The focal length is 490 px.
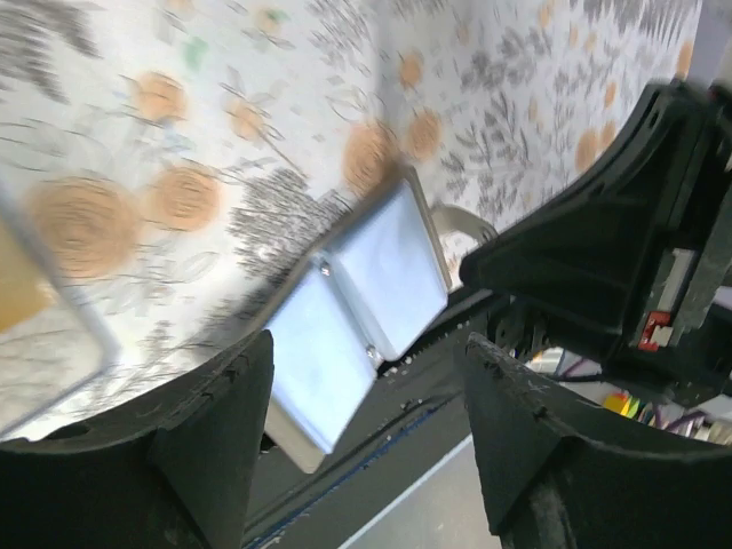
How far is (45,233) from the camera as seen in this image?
6.90 inches

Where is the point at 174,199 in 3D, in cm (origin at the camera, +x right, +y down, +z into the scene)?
(-7.9, -3.1, 20.3)

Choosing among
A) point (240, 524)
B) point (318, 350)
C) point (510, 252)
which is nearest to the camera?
point (240, 524)

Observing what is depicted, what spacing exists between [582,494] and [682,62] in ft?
2.04

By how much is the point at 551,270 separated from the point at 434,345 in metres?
0.14

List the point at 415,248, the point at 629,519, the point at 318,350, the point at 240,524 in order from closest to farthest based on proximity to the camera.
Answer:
1. the point at 629,519
2. the point at 240,524
3. the point at 318,350
4. the point at 415,248

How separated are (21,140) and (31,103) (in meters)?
0.01

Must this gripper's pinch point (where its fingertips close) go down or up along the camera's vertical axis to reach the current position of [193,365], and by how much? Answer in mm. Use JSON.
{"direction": "down", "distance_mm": 22}

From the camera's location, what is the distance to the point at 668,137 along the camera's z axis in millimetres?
182

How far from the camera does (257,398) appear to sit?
12.8 centimetres

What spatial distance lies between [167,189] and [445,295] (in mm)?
192

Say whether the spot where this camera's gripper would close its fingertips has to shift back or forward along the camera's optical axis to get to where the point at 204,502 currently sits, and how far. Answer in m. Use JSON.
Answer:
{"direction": "back", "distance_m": 0.060}

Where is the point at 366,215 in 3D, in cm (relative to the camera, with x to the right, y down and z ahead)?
(0.0, -3.2, 27.1)

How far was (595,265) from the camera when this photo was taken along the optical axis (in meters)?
0.22

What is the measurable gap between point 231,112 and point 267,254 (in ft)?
0.22

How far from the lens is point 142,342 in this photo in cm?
21.1

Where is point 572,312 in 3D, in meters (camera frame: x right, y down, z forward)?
(0.098, 0.018, 0.231)

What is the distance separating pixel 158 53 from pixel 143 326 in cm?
10.9

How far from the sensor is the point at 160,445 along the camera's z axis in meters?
0.07

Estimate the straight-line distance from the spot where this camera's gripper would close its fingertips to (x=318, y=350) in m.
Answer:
0.12

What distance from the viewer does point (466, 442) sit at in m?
0.43

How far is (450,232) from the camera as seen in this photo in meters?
0.34

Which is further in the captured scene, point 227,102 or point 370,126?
point 370,126

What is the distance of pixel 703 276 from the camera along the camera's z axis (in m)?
0.19

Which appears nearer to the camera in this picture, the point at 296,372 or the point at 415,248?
the point at 296,372

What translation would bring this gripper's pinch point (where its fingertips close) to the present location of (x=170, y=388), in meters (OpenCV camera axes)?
(-0.038, 0.002, -0.052)

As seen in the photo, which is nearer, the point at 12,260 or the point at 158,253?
the point at 12,260
